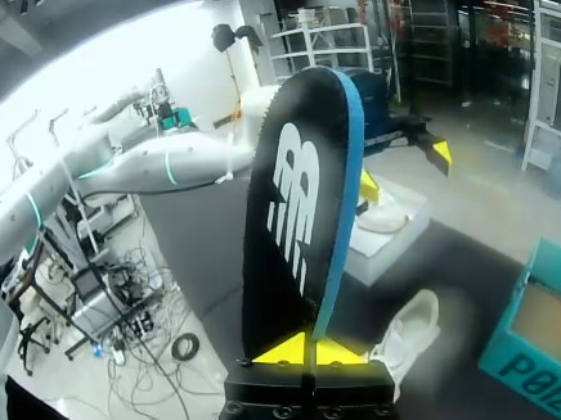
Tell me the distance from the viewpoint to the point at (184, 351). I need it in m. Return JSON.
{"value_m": 1.45}

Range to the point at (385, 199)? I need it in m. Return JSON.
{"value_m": 0.74}

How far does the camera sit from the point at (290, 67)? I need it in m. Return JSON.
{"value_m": 4.97}

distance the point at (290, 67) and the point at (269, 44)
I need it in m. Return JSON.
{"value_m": 0.66}

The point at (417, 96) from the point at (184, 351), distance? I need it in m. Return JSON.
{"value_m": 4.94}

